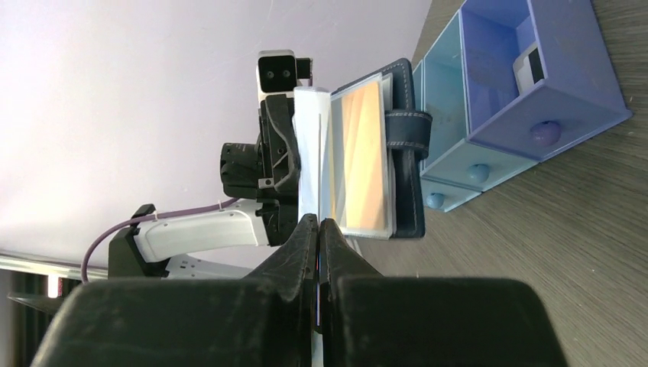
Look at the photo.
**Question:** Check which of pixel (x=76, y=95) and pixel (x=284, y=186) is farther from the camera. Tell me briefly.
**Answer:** Farther: pixel (x=76, y=95)

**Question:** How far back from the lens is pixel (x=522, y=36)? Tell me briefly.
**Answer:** Estimated at 327 mm.

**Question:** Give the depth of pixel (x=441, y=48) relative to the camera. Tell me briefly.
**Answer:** 386 mm or so.

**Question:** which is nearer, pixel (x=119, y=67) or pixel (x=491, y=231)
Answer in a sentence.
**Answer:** That would be pixel (x=491, y=231).

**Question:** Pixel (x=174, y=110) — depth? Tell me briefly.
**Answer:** Close to 713 mm.

